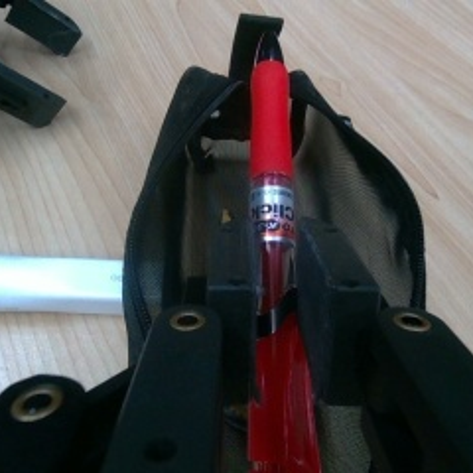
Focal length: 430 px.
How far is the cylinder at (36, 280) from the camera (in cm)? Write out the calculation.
True size ~ 2.3 cm
Endpoints: (35, 312), (37, 257)
Apparent size = sqrt((37 - 35)**2 + (312 - 257)**2) = 55 px
Distance from the camera = focal length * true size / apparent size = 430 * 2.3 / 55 = 18.0 cm
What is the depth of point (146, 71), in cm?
28.1
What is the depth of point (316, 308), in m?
0.09
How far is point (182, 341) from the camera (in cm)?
6.8
